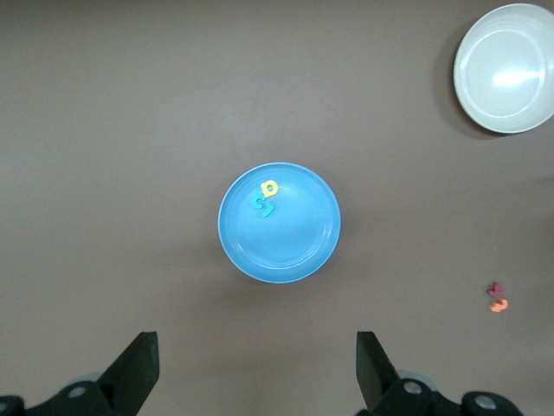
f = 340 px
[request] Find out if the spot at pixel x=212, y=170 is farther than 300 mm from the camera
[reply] Yes.
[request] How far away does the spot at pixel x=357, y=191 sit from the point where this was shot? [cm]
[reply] 57 cm.
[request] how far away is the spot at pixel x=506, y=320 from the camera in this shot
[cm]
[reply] 62 cm.
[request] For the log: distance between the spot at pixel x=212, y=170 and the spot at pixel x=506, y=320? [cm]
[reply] 60 cm.
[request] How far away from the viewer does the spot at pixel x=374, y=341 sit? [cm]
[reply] 14 cm.
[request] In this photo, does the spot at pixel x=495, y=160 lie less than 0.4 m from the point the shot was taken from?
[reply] No.
